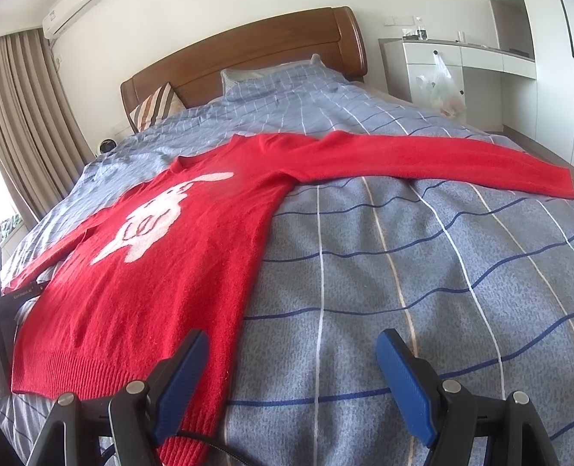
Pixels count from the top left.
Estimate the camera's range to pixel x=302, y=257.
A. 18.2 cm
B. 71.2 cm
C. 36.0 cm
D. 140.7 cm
A. 18.2 cm

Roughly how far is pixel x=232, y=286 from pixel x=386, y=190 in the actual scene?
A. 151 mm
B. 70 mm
A. 151 mm

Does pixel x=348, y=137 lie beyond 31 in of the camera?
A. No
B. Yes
A. No

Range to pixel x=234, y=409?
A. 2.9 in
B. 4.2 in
B. 4.2 in

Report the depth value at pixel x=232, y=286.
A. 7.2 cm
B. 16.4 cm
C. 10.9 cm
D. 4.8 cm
B. 16.4 cm

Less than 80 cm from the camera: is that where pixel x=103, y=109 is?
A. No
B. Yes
A. No

